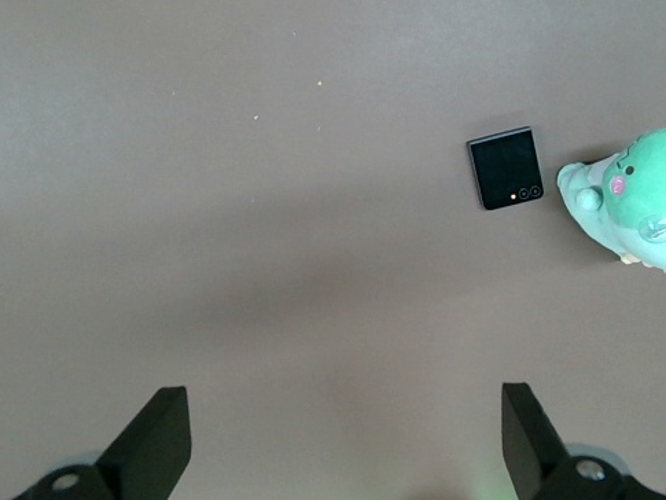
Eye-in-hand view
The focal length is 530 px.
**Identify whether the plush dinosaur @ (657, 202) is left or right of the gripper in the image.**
right

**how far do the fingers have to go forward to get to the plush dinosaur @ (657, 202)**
28.2 cm

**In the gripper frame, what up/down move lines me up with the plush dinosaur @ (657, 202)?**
up: 2.6 cm

